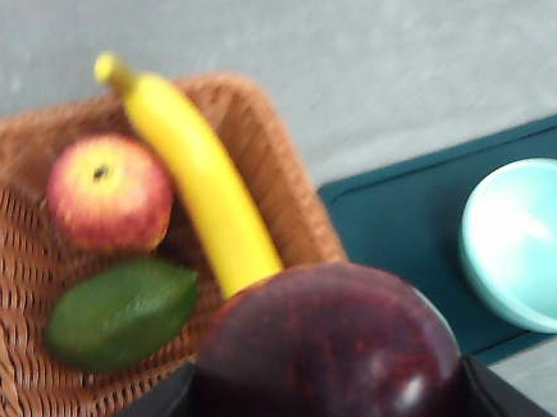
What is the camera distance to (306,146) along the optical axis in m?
0.449

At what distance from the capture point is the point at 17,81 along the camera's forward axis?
45.9cm

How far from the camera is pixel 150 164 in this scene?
34.5cm

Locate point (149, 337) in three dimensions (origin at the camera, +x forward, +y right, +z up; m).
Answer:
(0.324, -0.070, -0.071)

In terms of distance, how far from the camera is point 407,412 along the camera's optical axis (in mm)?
97

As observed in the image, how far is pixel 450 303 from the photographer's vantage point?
39.4 cm

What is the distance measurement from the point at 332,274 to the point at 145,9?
44.2 cm

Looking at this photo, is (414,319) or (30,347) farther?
(30,347)

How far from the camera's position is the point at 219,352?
0.367 feet

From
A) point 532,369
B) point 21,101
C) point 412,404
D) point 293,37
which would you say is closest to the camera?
point 412,404

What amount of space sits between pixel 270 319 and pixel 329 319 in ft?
0.037

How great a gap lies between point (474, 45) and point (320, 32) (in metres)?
0.139

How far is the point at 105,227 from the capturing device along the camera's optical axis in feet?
1.088

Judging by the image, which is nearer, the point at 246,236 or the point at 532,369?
the point at 246,236

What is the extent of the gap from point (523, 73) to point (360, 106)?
157mm

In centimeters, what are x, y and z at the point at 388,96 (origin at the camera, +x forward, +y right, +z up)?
(48.0, 9.1, 9.3)

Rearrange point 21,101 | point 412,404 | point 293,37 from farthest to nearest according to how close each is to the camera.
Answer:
point 293,37
point 21,101
point 412,404

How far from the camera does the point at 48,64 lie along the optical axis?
0.469 m

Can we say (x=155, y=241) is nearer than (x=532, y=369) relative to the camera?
Yes

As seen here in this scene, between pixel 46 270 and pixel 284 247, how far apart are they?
5.68 inches

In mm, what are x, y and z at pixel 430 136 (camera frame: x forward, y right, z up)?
(464, 123, 59)

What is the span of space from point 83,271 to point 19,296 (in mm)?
44

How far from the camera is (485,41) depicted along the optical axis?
519mm
